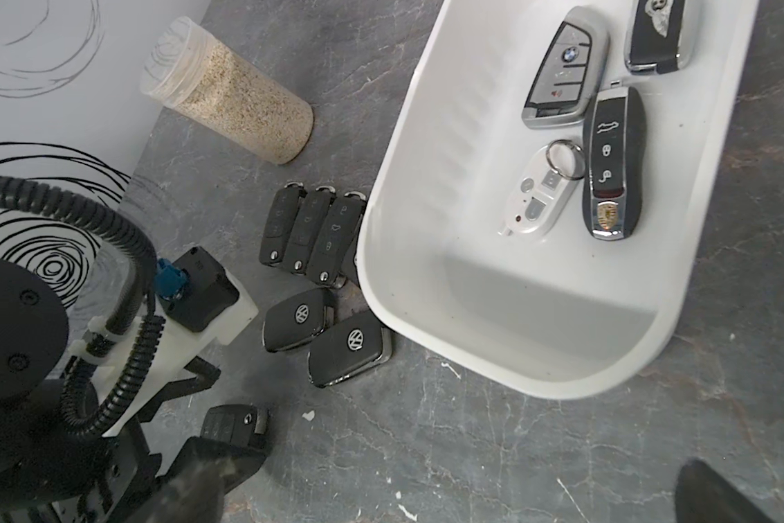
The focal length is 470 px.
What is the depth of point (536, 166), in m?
0.270
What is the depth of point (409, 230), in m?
0.267
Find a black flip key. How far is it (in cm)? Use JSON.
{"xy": [299, 318], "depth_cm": 33.0}
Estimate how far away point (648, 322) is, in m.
0.219
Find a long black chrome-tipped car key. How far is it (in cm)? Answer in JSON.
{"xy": [617, 119], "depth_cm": 24.1}
